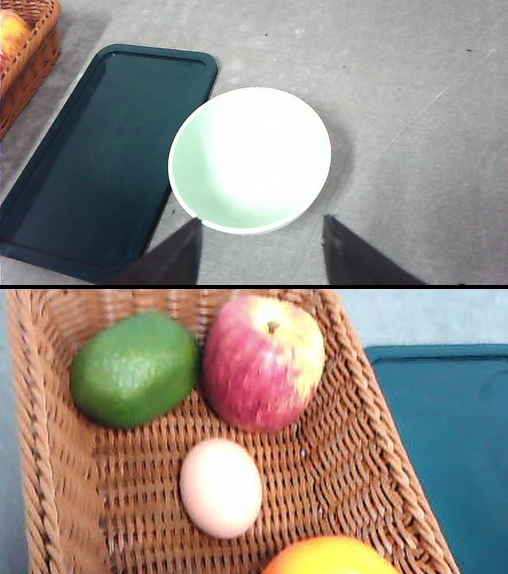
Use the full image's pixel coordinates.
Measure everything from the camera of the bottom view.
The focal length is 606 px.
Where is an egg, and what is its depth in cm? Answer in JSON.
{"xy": [221, 488], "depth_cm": 31.6}
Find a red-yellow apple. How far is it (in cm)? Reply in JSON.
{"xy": [262, 360], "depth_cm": 33.0}
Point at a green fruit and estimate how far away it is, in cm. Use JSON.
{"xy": [135, 368], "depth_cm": 32.4}
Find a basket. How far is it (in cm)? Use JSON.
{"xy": [54, 452], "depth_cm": 28.9}
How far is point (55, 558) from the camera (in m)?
0.26
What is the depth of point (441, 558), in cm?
30.7
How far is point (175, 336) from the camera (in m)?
0.34
